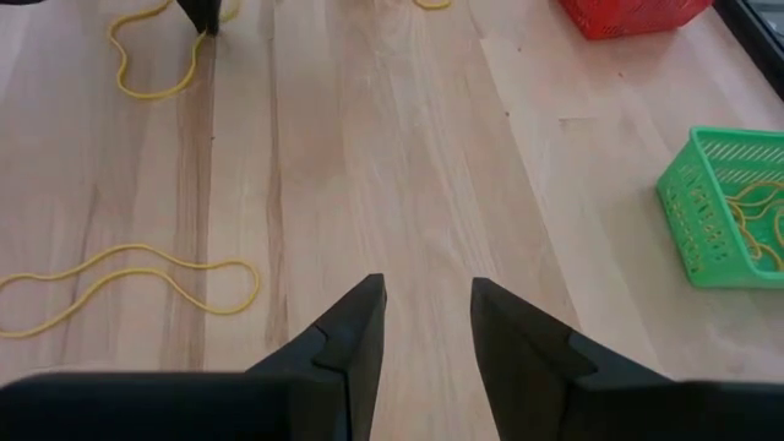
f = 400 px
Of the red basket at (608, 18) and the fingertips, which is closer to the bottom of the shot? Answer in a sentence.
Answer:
The fingertips are closer to the bottom edge than the red basket at (608, 18).
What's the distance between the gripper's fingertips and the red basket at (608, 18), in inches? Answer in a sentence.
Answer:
The red basket at (608, 18) is located 15.2 in from the end effector's fingertips.
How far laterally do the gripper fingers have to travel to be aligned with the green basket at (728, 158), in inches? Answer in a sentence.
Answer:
The arm's lateral step to align the jaws with the green basket at (728, 158) is 9.6 in right.
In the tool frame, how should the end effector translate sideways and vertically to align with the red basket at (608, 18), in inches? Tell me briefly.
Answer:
The gripper should go 7.5 in right and 4.1 in up.
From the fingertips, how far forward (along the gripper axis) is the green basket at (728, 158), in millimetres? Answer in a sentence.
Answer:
Measured along the approach axis, the fingertips are short of the green basket at (728, 158) by 205 mm.
